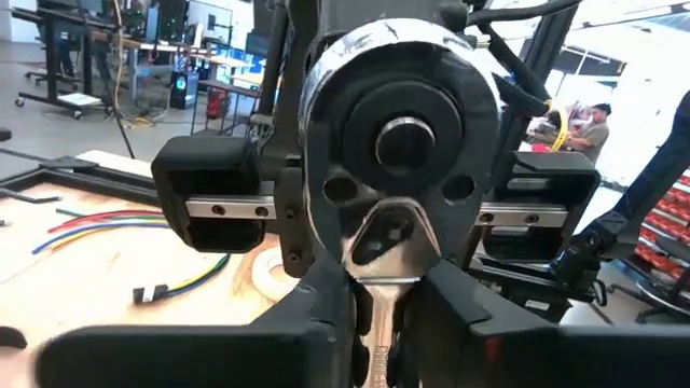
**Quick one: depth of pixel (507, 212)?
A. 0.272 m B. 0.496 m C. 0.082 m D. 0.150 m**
D

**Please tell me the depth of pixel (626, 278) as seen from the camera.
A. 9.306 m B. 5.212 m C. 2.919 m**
C

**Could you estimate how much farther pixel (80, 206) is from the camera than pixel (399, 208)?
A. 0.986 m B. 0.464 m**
B

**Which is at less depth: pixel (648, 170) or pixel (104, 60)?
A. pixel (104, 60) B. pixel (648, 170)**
B

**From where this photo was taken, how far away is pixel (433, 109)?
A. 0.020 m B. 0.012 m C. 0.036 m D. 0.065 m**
D

